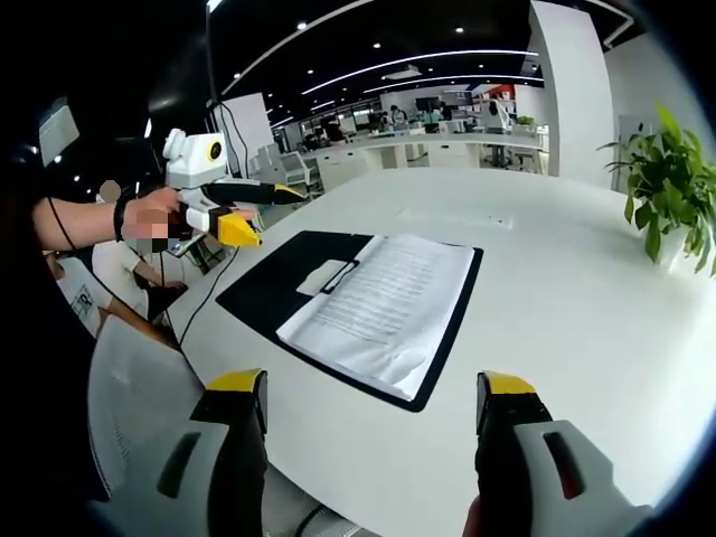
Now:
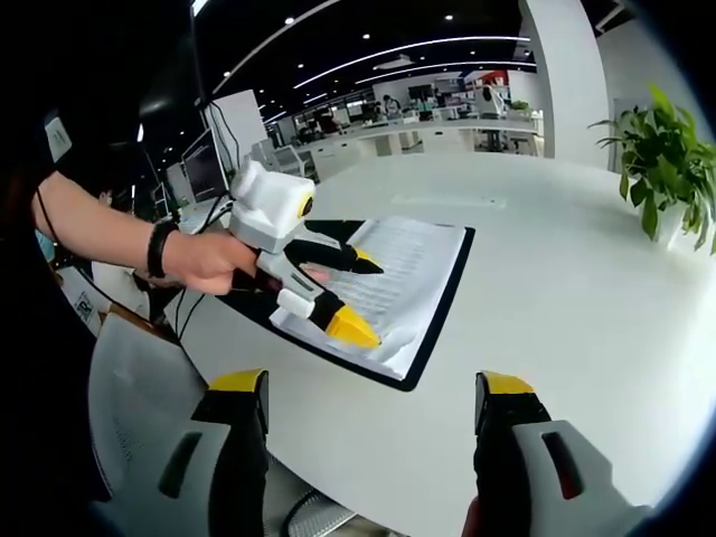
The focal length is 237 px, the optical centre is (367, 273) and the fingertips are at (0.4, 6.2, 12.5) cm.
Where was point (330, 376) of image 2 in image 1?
[338, 394]
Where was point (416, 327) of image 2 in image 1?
[426, 349]
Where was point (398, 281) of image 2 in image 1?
[408, 301]
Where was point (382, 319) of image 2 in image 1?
[392, 340]
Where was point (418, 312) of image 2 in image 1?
[428, 333]
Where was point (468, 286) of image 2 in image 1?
[476, 308]
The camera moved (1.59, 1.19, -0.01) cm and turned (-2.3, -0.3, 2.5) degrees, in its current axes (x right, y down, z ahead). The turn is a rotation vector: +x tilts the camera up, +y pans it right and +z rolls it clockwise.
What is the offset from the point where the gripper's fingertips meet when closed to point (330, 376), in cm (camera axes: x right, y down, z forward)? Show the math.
Match in image 1: (338, 394)
Lens distortion: small
Without the rotation = (338, 394) rotated by (2.3, 0.3, -2.5) degrees = (345, 383)
Shift in x = 345 - 330 = 15 px
Pixels from centre = 345 - 367 = -22 px
Depth = (focal length * move right - pixels from centre * move ahead) / shift = (237 * 1.59 - (-22) * (-0.01)) / 15 = (376.83 - 0.22) / 15 = 376.61 / 15 = 25.1 cm
Right of the camera ≈ -4.2 cm
Down from the camera ≈ 11.8 cm
Offset = (right, down, depth) - fingertips = (-4.2, 11.8, 25.1) - (0.4, 6.2, 12.5) = (-4.6, 5.6, 12.6) cm
Between the fingers? no
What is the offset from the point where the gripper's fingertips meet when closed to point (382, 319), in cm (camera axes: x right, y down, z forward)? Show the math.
Match in image 1: (392, 340)
Lens distortion: small
Without the rotation = (392, 340) rotated by (2.3, 0.3, -2.5) degrees = (396, 329)
Shift in x = 396 - 382 = 14 px
Pixels from centre = 396 - 367 = 29 px
Depth = (focal length * move right - pixels from centre * move ahead) / shift = (237 * 1.59 - 29 * (-0.01)) / 14 = (376.83 - (-0.29)) / 14 = 377.12 / 14 = 26.9 cm
Right of the camera = (x - centre x) * depth / focal length = (382 - 367) * 26.9 / 237 = 1.7 cm
Down from the camera = (y - centre y) * depth / focal length = (319 - 273) * 26.9 / 237 = 5.2 cm
Offset = (right, down, depth) - fingertips = (1.7, 5.2, 26.9) - (0.4, 6.2, 12.5) = (1.3, -1.0, 14.4) cm
Between the fingers? no
